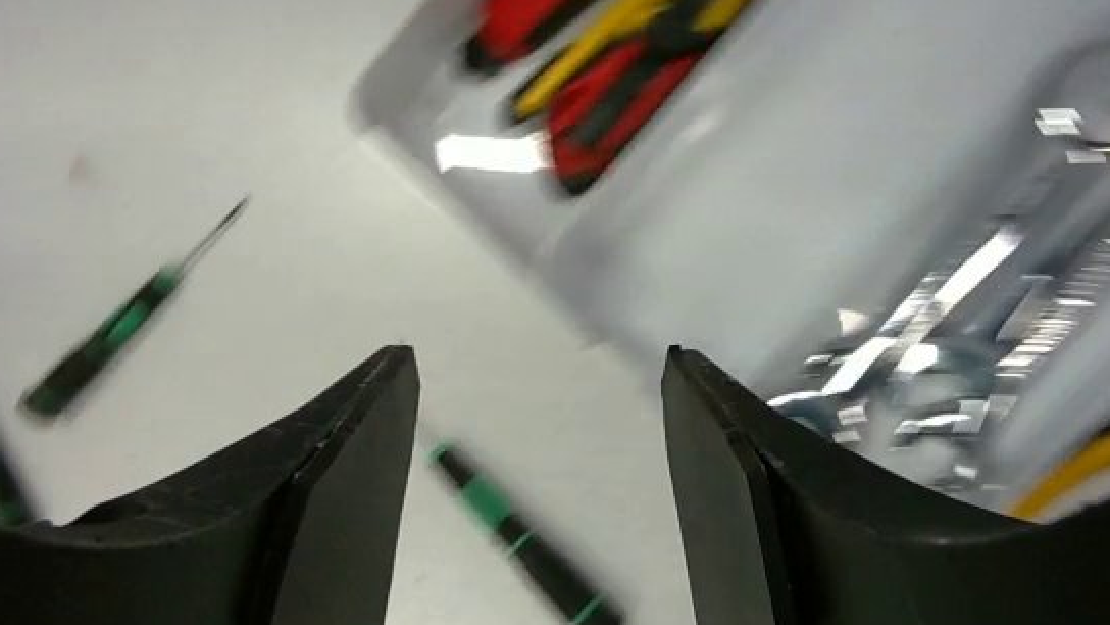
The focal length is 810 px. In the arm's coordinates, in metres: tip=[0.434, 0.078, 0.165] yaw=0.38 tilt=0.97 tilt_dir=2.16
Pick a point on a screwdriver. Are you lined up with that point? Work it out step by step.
Screwdriver: at (96, 352)
Spot straight below the gripper: (666, 343)
Offset right in the image ≈ -0.262 m
Offset up in the image ≈ -0.005 m
Image right, in the arm's axes = (cos(yaw), sin(yaw)) = (cos(0.38), sin(0.38)) = (0.929, 0.371)
Image up, in the arm's axes = (-sin(yaw), cos(yaw)) = (-0.371, 0.929)
Move = offset right × image right + offset up × image up = -0.262 × (0.929, 0.371) + (-0.005) × (-0.371, 0.929) = (-0.242, -0.102) m
Goal = tip + move = (0.434, 0.078) + (-0.242, -0.102) = (0.192, -0.024) m
Distance to move = √((-0.242)² + (-0.102)²) = 0.263 m
Lined up (within 0.02 m)? 0.263 ≥ 0.02, so no
